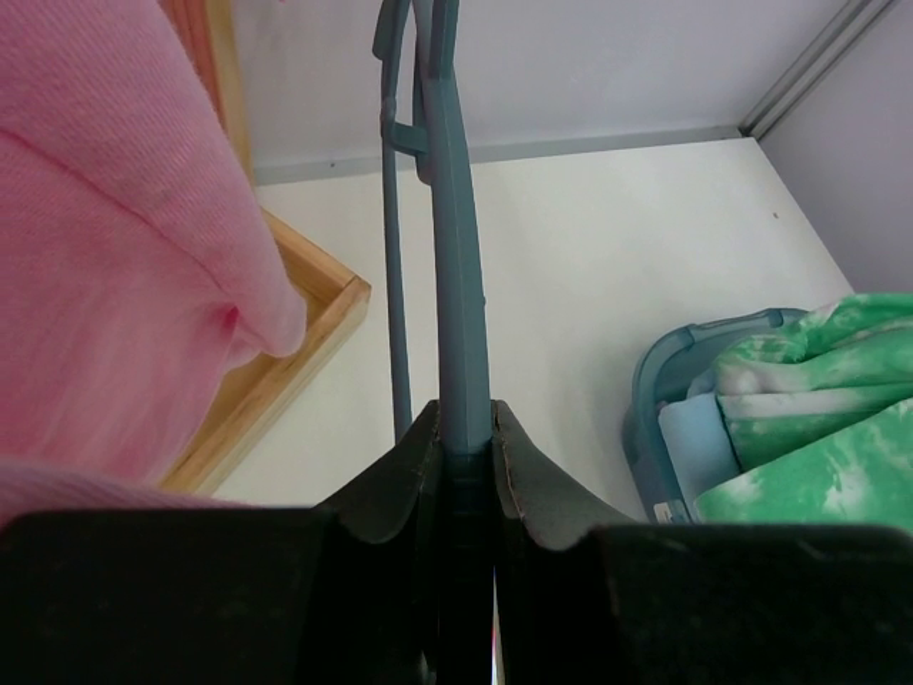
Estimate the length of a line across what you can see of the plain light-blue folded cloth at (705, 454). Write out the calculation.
True size ≈ 4.3 cm
Endpoints: (672, 465), (731, 446)
Size in the image = √((731 - 672)² + (465 - 446)²) = 62 px
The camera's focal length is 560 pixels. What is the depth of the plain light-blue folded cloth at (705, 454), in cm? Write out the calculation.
Depth = focal length × true size / size in the image = 560 × 4.3 / 62 = 38.8 cm
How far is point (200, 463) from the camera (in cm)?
34.9
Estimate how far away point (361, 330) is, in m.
0.472
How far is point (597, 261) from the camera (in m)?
0.565
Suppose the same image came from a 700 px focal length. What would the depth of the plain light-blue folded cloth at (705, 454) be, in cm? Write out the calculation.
Depth = focal length × true size / size in the image = 700 × 4.3 / 62 = 48.5 cm
